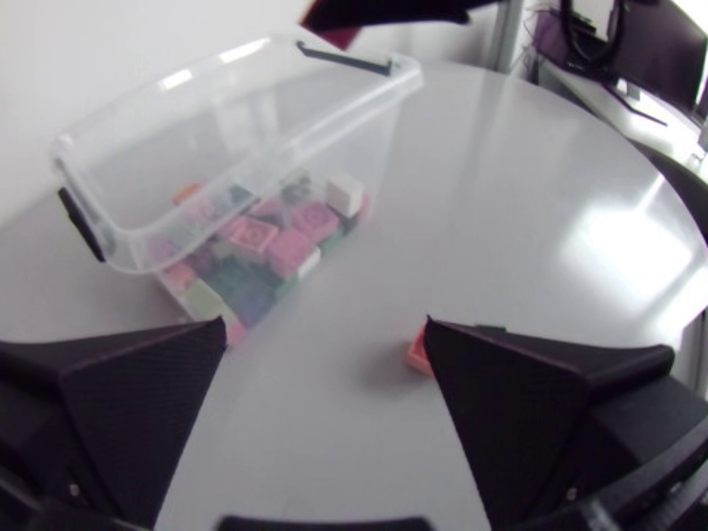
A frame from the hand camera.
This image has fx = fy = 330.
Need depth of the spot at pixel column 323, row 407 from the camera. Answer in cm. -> 25.1 cm
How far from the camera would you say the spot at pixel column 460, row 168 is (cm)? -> 45.4 cm
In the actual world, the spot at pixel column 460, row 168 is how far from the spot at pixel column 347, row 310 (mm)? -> 283 mm
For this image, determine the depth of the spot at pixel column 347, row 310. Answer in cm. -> 30.7 cm
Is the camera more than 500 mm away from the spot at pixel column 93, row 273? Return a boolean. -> False
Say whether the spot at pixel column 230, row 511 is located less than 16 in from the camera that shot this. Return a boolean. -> True
